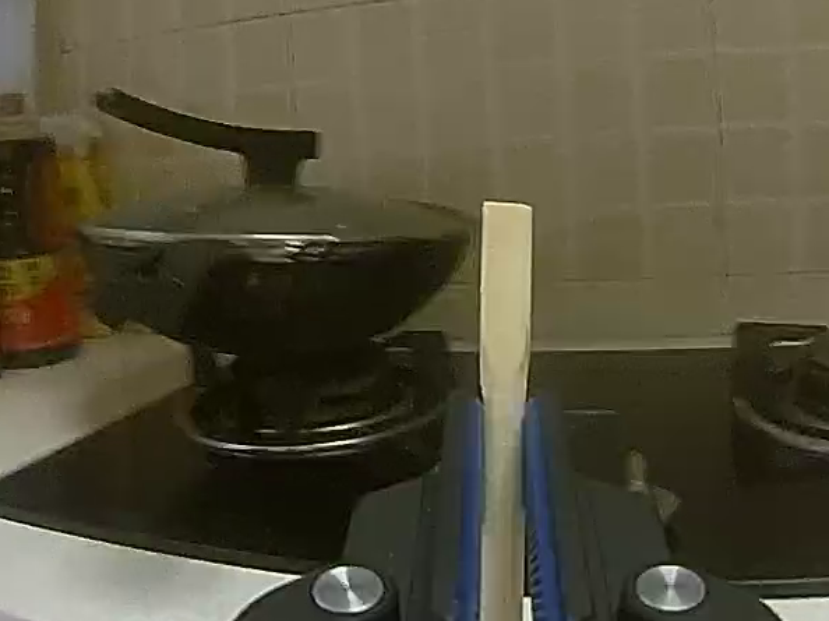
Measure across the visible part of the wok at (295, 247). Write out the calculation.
Real size ≈ 23.6 cm
Edge pixels: (116, 210), (447, 279)
Size in pixels = √((447 − 116)² + (279 − 210)²) = 338 px
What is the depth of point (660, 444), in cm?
53.2
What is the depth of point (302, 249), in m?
0.486
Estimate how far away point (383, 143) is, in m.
0.895
